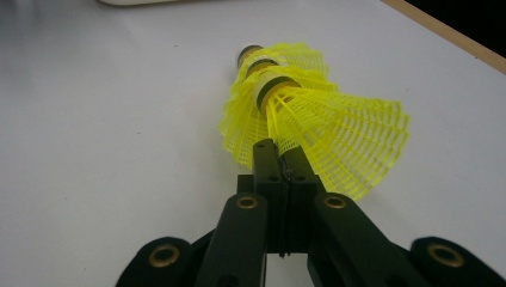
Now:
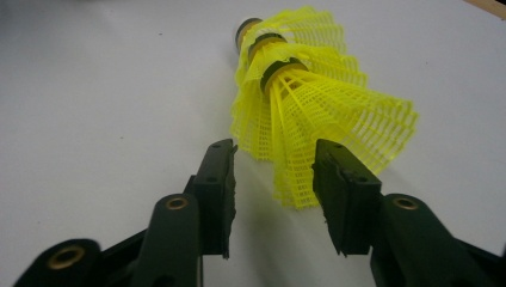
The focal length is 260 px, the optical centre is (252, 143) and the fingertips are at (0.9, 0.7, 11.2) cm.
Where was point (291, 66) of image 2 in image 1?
[285, 84]
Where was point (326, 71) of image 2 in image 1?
[315, 87]
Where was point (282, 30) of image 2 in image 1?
[279, 60]
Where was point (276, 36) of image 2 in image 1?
[273, 63]
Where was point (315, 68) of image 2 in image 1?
[306, 86]
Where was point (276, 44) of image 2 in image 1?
[273, 67]
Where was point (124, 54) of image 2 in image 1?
[143, 61]
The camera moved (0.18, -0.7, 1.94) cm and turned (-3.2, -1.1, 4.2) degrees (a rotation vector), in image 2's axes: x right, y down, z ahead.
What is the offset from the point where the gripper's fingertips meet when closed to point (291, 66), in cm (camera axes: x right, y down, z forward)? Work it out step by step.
In image 1: (285, 84)
Lens distortion: small
Corrected for the turn = (285, 84) rotated by (3.2, 1.1, -4.2) degrees = (286, 66)
Disparity in x = 286 - 291 = -5 px, too small to triangulate
Estimated depth ≈ 9.7 cm
Right of the camera = (x - centre x) * depth / focal length = (291 - 252) * 9.7 / 260 = 1.5 cm
Down from the camera = (y - centre y) * depth / focal length = (66 - 143) * 9.7 / 260 = -2.9 cm
Offset = (right, down, depth) - fingertips = (1.5, -2.9, 9.7) - (0.9, 0.7, 11.2) = (0.6, -3.6, -1.5) cm
Would closing now pinch that exact spot? no
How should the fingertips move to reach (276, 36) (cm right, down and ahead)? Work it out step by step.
In image 1: (273, 63)
Lens distortion: small
Corrected for the turn = (273, 63) rotated by (3.2, 1.1, -4.2) degrees = (272, 45)
Disparity in y = 45 - 36 = 9 px, too small to triangulate
Estimated depth ≈ 11.8 cm
Right of the camera = (x - centre x) * depth / focal length = (276 - 252) * 11.8 / 260 = 1.1 cm
Down from the camera = (y - centre y) * depth / focal length = (36 - 143) * 11.8 / 260 = -4.9 cm
Offset = (right, down, depth) - fingertips = (1.1, -4.9, 11.8) - (0.9, 0.7, 11.2) = (0.2, -5.6, 0.6) cm
Would closing now pinch that exact spot? no
